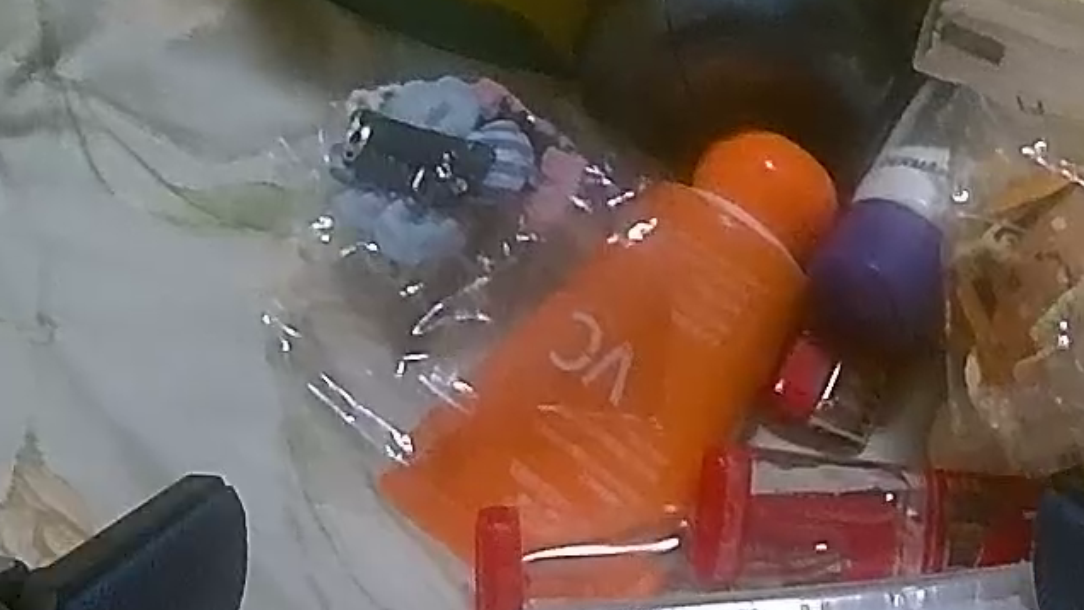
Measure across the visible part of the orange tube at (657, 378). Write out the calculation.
Real size: about 4.0 cm
Endpoints: (556, 291), (725, 437)
Size in the image = sqrt((725 - 556)^2 + (437 - 291)^2) = 223 px
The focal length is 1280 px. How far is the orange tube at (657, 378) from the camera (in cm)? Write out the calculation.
Depth = focal length * real size / size in the image = 1280 * 4.0 / 223 = 23.0 cm
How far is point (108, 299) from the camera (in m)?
0.235
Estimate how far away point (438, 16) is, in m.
0.271
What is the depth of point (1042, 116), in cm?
21.6
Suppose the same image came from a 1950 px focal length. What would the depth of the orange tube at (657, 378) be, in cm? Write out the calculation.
Depth = focal length * real size / size in the image = 1950 * 4.0 / 223 = 35.0 cm
